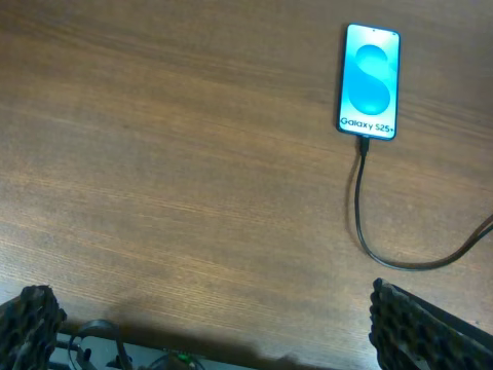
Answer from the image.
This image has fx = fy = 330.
Q1. I'd like the distance from the camera to the phone at <372, 50>. Give it in mm.
A1. 439 mm

Q2. Do you know how wide the phone at <372, 50> is? Give it in mm.
A2. 73 mm

